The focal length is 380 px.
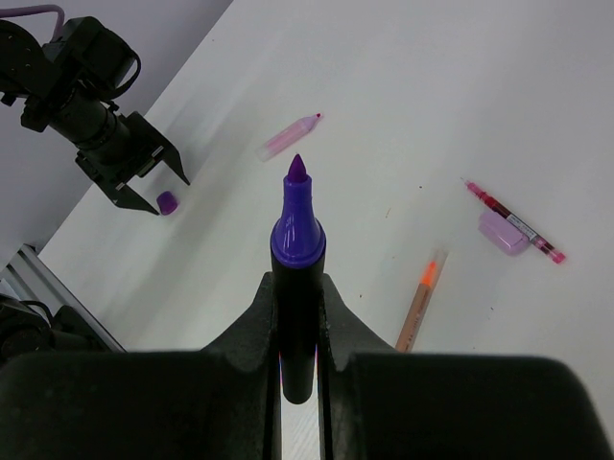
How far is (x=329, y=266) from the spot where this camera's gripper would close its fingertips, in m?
0.268

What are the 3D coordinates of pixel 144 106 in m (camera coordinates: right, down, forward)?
(-0.324, -0.251, 0.751)

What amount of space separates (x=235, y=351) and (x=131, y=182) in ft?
2.037

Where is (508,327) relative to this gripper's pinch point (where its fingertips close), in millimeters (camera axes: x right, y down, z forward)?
(179, 63, 173)

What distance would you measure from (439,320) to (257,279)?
0.682 ft

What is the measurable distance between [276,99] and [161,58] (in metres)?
0.333

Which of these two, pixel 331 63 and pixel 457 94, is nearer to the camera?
pixel 457 94

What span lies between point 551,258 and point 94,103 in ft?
1.606

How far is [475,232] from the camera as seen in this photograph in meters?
0.368

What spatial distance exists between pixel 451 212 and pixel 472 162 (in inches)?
2.47

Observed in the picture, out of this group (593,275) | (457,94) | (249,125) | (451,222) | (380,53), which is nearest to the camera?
(593,275)

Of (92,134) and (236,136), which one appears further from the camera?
(236,136)

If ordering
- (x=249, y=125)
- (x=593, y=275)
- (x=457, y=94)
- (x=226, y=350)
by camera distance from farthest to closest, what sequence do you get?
(x=249, y=125) → (x=457, y=94) → (x=593, y=275) → (x=226, y=350)

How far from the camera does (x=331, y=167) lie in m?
0.472

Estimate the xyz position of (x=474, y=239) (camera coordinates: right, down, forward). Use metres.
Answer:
(0.166, 0.008, 0.366)

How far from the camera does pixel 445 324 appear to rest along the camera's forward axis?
34.4 cm

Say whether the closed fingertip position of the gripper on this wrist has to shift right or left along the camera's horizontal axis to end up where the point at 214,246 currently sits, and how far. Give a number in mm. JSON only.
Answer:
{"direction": "left", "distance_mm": 117}

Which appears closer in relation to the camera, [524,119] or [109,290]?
[524,119]

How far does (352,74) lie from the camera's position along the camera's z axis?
1.731ft

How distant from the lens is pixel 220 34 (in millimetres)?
710

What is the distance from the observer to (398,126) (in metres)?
0.458

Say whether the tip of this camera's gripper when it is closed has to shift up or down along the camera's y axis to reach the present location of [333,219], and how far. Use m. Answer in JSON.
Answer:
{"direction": "up", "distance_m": 0.034}

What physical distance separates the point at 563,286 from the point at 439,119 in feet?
0.738

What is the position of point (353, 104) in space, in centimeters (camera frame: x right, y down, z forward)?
(6.5, -16.9, 50.2)

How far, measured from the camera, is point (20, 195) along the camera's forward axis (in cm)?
64.3

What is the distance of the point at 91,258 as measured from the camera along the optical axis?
0.583 meters

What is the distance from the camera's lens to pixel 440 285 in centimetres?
36.0
